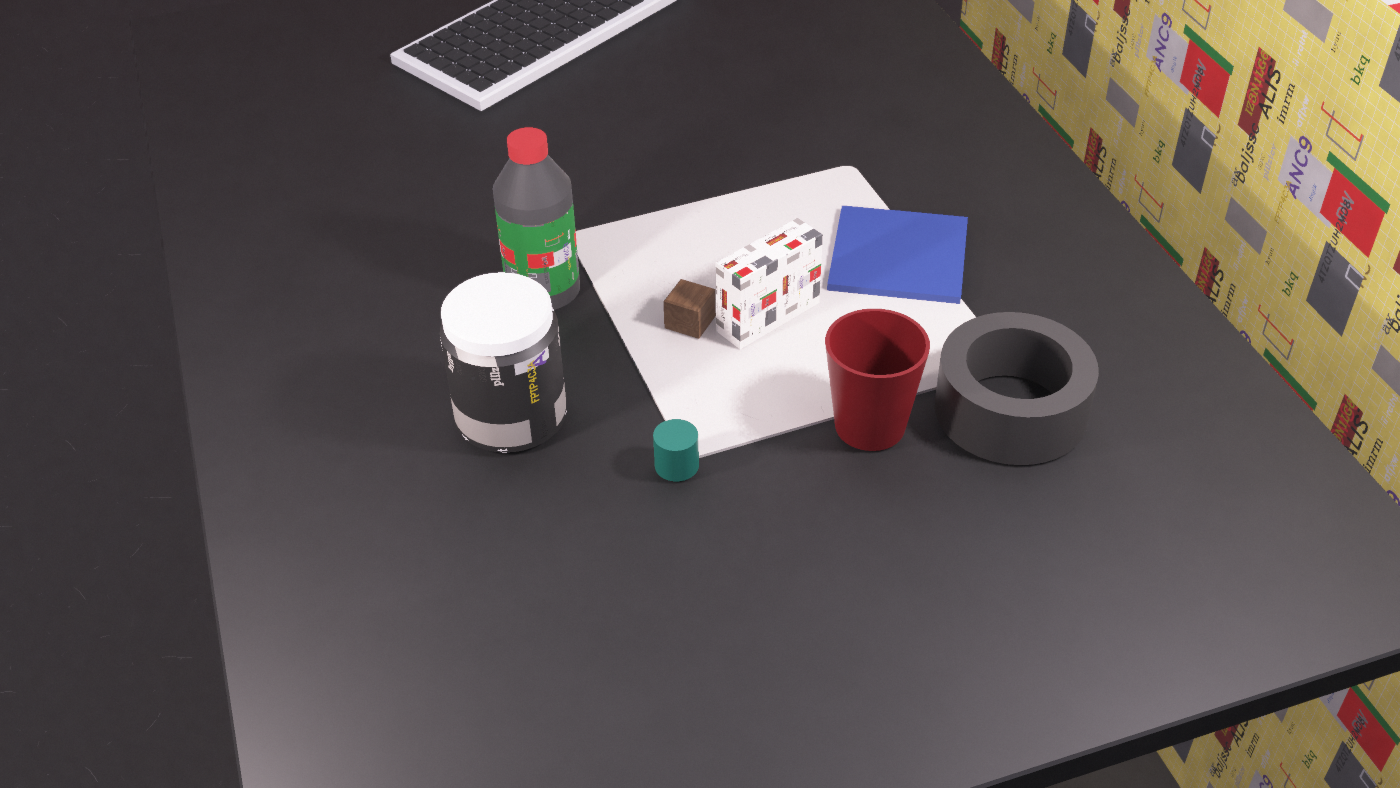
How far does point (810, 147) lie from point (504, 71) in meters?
0.308

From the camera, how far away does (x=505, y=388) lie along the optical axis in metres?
1.062

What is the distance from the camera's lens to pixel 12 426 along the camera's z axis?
2.353m

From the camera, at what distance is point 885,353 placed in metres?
1.111

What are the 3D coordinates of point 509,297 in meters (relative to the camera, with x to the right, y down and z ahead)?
(-0.134, -0.068, 1.070)

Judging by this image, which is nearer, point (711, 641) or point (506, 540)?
point (711, 641)

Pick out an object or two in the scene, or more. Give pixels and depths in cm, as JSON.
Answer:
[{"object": "tile", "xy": [899, 254], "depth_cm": 125.9}, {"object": "box", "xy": [768, 282], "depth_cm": 116.4}]

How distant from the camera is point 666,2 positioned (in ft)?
5.156

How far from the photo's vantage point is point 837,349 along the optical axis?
109.5 cm

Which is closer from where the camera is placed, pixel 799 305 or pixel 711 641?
pixel 711 641

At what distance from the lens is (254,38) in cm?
154.2

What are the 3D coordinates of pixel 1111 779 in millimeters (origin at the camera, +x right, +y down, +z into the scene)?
(506, 474, 1876)

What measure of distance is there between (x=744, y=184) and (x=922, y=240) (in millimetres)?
175

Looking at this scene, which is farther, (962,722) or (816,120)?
(816,120)

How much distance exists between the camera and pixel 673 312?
118.9 cm

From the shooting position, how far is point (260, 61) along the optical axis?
151.0cm

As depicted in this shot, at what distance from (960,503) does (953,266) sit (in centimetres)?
25.3

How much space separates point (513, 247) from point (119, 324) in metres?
1.564
